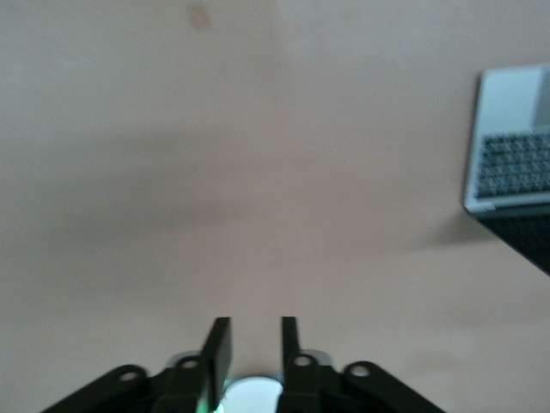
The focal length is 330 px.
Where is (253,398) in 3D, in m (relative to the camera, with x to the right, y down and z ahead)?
(-0.046, 0.365, 0.641)

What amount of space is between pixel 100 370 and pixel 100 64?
0.56 m

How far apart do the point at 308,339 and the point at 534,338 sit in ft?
1.51

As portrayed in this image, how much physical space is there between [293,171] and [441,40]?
0.27 m

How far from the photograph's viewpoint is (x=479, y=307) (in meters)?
0.63

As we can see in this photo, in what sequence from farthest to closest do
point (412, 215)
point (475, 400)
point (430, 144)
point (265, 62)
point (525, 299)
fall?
point (475, 400), point (525, 299), point (412, 215), point (430, 144), point (265, 62)

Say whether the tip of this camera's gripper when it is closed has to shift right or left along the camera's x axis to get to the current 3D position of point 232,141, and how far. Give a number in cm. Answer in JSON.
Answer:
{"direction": "left", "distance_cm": 5.5}

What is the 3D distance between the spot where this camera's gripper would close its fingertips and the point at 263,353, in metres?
0.53

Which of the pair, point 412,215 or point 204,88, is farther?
point 412,215

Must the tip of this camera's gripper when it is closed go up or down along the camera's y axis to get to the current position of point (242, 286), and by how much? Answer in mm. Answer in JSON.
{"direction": "down", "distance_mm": 72}

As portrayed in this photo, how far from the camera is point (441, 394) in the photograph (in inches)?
28.32

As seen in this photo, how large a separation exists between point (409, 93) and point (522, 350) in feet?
1.93

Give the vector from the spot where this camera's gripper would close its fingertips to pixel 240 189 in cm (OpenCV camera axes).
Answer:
(-4.7, -9.4, 34.8)

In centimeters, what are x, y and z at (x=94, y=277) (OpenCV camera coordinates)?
(-31.3, 11.5, 56.4)

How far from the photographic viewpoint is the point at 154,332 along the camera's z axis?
61.6 centimetres

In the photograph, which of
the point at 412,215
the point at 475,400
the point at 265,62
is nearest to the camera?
the point at 265,62

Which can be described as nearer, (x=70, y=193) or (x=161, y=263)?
(x=70, y=193)

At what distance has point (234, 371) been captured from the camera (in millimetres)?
663

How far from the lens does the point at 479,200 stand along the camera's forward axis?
20.93 inches

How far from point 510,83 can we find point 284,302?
0.49m

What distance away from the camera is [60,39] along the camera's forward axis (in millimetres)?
422

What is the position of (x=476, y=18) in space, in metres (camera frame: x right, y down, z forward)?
(0.260, -0.251, 0.432)

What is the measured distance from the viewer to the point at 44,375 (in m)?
0.65

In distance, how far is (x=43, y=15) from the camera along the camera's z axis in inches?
16.19

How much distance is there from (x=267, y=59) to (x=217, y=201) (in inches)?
8.56

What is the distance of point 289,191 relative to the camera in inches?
20.37
